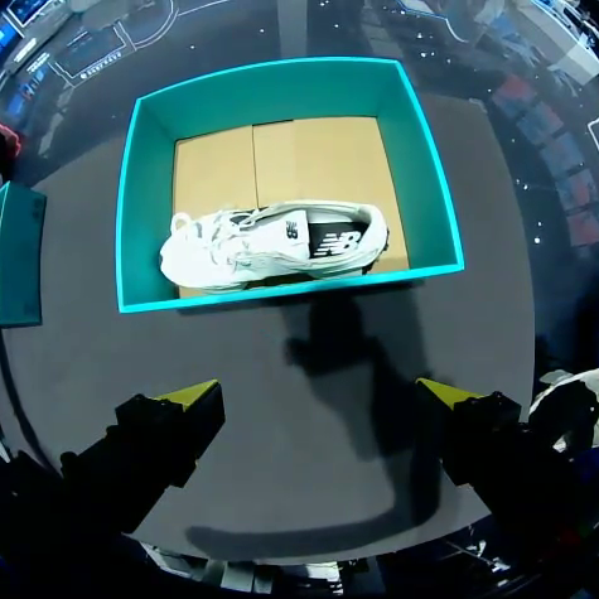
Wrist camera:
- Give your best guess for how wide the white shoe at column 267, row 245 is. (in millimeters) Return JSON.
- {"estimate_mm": 77}
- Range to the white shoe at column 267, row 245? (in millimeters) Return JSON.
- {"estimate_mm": 275}
